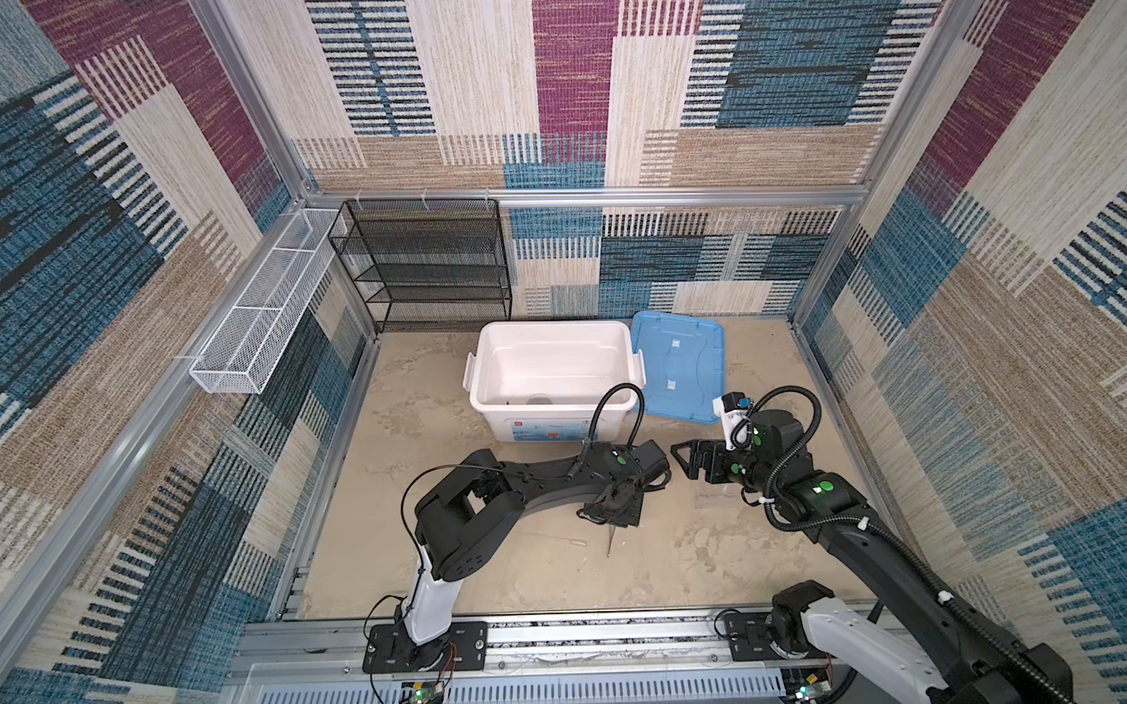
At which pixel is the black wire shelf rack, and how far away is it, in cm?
(412, 262), 112.2 cm
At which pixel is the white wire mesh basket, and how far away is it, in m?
(243, 355), 0.715 m
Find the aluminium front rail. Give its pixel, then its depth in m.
(682, 644), 0.756 m
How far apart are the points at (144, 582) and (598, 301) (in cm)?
102.1
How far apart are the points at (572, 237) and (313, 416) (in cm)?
71.8
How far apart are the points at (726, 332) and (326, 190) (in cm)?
102.5
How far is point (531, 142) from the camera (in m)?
0.896
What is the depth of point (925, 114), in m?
0.836
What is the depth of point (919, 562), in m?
0.481
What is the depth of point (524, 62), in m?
0.782
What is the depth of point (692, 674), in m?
0.719
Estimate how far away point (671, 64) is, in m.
0.795
